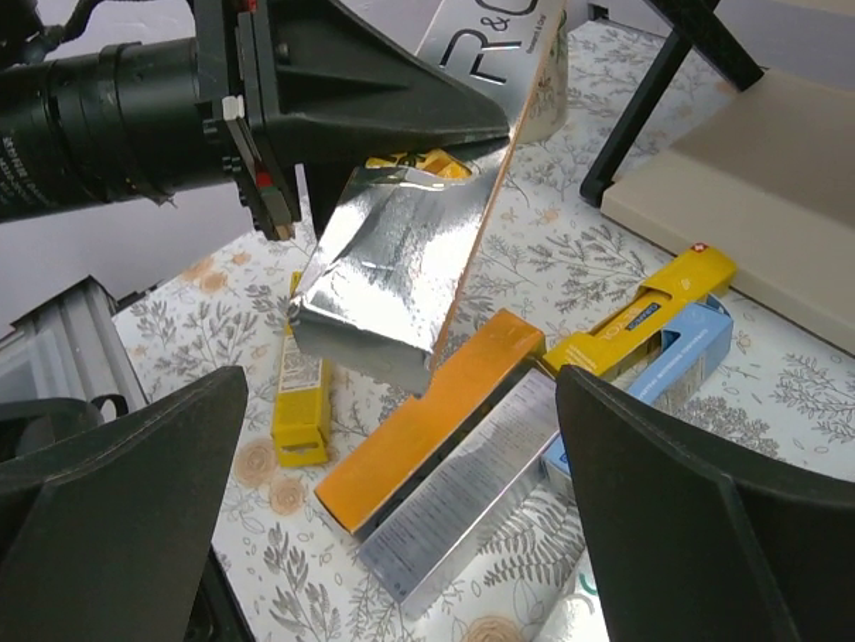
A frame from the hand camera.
- tool tip to the blue carton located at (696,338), distance please
- 0.290 meters.
